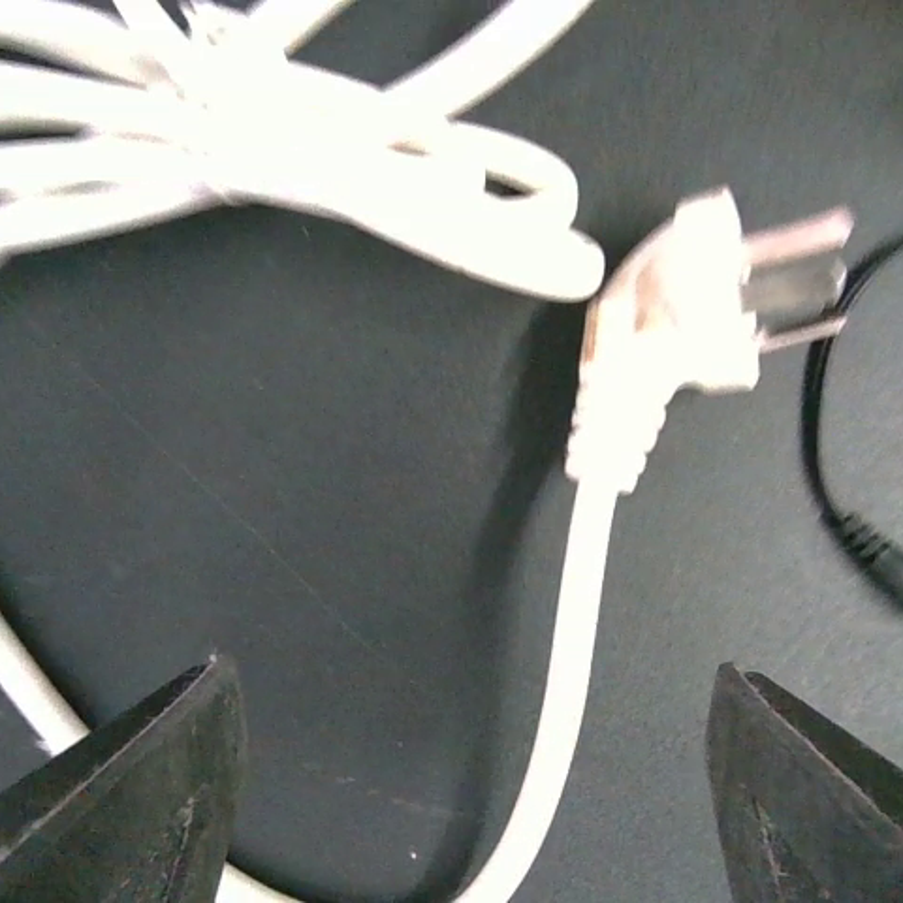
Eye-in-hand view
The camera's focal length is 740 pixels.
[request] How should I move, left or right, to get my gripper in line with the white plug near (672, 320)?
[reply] right
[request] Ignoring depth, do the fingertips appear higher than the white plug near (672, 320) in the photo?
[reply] no
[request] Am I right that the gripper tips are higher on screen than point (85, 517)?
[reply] no
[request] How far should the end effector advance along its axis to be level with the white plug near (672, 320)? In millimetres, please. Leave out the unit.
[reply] 51
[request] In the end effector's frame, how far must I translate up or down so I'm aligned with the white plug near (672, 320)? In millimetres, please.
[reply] 38 up
